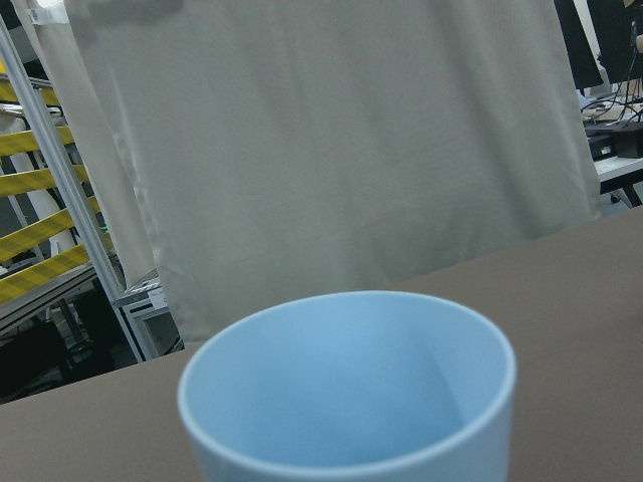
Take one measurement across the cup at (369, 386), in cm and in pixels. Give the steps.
Real size ~ 9.2 cm
Edges: (179, 386), (513, 386)
Apparent size = 513 - 179 = 334 px
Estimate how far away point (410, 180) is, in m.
1.070
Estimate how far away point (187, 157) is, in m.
1.056
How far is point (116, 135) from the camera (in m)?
1.061
